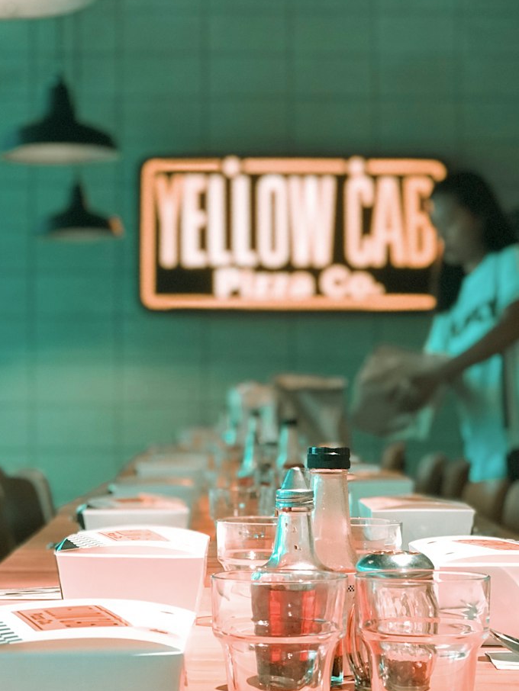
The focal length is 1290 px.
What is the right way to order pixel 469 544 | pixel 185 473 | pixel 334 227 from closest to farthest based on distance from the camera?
1. pixel 469 544
2. pixel 185 473
3. pixel 334 227

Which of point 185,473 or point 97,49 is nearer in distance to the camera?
point 185,473

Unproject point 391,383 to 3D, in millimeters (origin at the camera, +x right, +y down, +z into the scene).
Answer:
(564, 162, 5540)

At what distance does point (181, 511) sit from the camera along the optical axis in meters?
2.04

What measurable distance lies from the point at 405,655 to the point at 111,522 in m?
1.02

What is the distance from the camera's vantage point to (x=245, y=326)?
739cm

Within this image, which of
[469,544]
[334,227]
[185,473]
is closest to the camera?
[469,544]

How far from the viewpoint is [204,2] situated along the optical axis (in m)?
7.55

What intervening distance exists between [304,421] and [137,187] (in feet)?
8.36

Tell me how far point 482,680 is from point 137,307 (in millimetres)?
6193

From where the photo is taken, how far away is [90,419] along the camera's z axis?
24.3ft

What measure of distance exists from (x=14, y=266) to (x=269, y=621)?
6.60 metres

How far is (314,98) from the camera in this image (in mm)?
7529

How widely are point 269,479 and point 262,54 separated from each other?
215 inches

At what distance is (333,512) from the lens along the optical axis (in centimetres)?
122

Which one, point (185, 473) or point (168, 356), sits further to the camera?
point (168, 356)

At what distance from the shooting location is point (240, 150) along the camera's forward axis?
746 cm

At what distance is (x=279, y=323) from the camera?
24.3 ft

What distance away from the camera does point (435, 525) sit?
1.84m

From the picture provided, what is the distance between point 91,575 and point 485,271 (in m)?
4.20

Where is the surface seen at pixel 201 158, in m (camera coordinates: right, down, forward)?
(-0.33, -1.07, 7.29)

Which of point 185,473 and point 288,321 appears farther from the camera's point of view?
point 288,321

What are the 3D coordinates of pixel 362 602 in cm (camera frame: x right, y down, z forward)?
(9, 21, 108)
